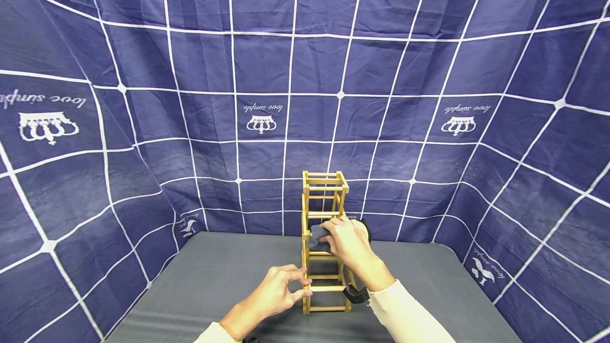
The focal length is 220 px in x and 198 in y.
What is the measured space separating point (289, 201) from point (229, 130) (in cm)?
35.5

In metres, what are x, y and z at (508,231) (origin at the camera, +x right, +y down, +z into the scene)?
(0.521, 0.175, 0.572)

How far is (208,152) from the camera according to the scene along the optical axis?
2.279ft

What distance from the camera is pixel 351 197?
804 mm

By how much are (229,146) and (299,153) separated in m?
0.22

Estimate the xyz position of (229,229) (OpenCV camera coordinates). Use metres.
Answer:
(-0.322, 0.262, 0.893)

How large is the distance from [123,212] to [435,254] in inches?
39.49

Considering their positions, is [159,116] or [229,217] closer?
[159,116]

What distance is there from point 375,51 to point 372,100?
14.2 centimetres

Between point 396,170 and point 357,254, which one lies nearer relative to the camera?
point 357,254

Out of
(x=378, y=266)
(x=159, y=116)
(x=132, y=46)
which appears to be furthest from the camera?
(x=159, y=116)

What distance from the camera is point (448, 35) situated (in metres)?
0.58

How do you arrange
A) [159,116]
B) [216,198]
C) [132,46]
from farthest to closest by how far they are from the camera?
[216,198] > [159,116] > [132,46]

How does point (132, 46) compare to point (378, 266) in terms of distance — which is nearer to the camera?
point (378, 266)

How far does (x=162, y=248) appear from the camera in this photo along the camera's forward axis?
705 millimetres

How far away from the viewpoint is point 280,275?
487mm

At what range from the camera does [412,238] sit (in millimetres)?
860

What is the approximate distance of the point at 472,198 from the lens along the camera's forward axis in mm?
703

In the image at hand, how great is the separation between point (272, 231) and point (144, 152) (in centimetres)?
53.4

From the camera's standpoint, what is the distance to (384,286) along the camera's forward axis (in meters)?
0.43

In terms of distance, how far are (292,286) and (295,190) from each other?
358 mm

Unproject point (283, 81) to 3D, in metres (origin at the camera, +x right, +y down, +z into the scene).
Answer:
(-0.071, -0.280, 0.613)

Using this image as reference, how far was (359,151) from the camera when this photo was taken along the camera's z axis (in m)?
0.73
